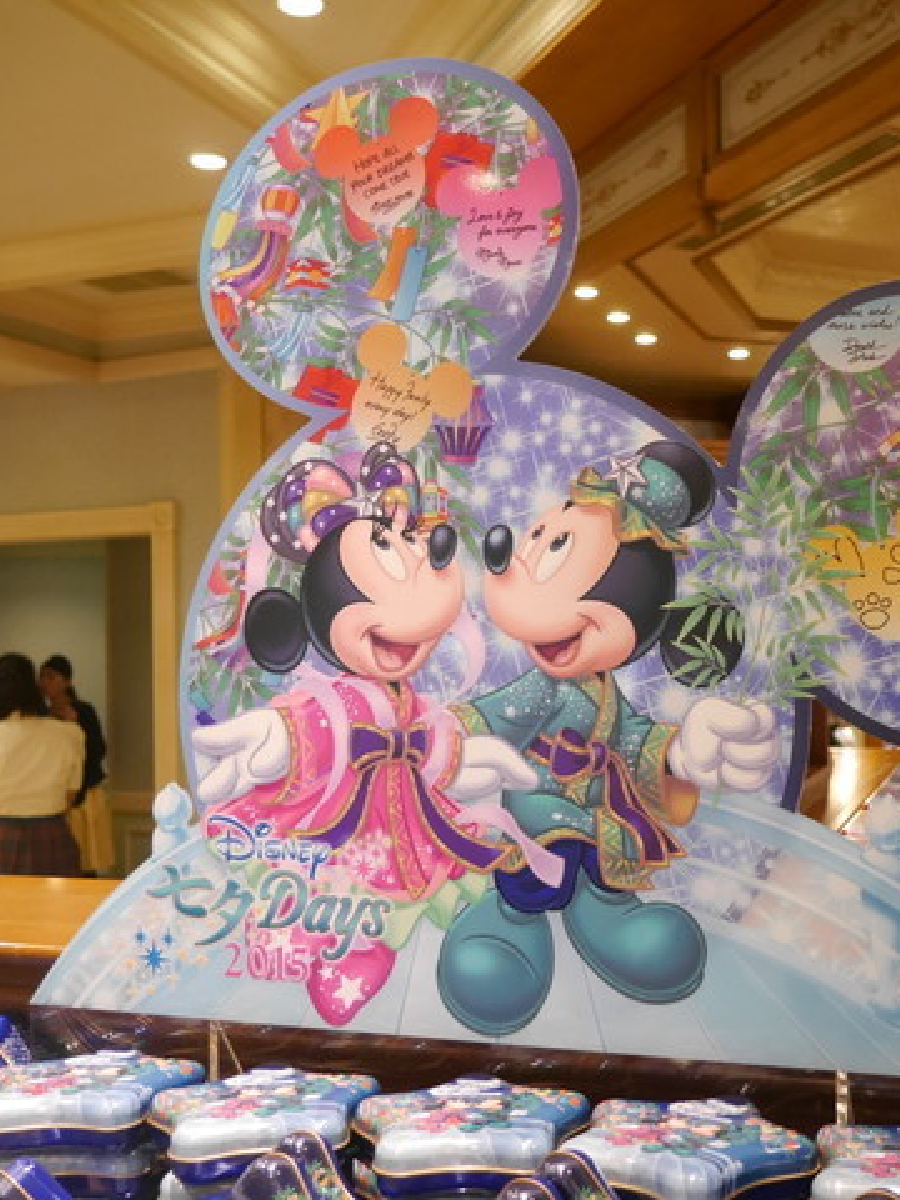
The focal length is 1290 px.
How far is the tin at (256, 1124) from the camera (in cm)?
100.8
